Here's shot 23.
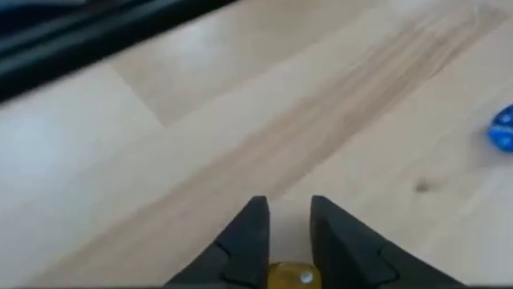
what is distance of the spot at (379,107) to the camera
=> about 5.6 inches
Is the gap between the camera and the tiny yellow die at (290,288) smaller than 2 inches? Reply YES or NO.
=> NO
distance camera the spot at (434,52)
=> about 6.4 inches
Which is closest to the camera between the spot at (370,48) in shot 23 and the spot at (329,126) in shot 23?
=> the spot at (329,126) in shot 23
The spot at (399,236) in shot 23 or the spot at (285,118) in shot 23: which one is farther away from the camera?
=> the spot at (285,118) in shot 23
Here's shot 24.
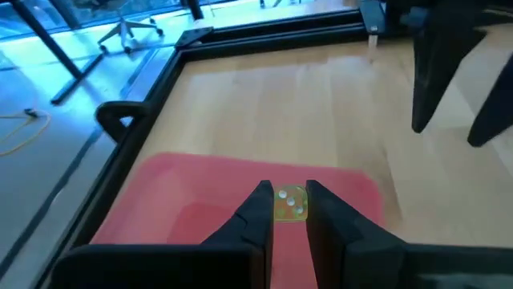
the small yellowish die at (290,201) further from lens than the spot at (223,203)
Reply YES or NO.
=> NO
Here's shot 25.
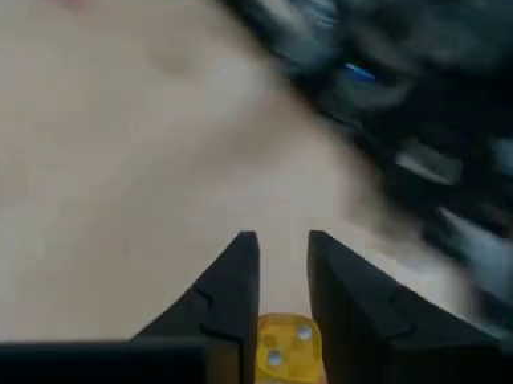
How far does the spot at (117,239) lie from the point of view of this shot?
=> about 10.6 inches
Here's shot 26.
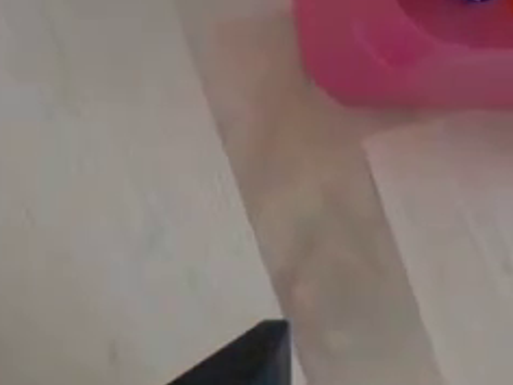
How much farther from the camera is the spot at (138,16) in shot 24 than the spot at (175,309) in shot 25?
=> 102.2 inches
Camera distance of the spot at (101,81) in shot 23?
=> about 5.6 inches
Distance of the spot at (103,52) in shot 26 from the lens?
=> about 8.7 inches
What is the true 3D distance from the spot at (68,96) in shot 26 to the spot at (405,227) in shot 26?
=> about 4.5 inches
